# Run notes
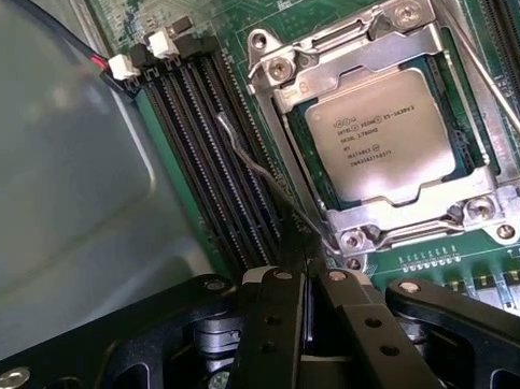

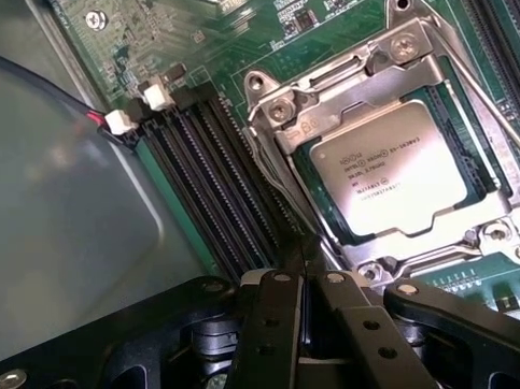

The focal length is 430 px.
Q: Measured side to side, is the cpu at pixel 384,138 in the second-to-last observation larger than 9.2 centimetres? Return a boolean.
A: false
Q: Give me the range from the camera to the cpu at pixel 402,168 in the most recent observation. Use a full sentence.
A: The estimated depth of the cpu at pixel 402,168 in the most recent observation from the camera is 14.3 centimetres.
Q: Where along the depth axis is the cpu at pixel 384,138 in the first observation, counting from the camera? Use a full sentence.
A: From the lens, the cpu at pixel 384,138 in the first observation is about 14.6 centimetres away.
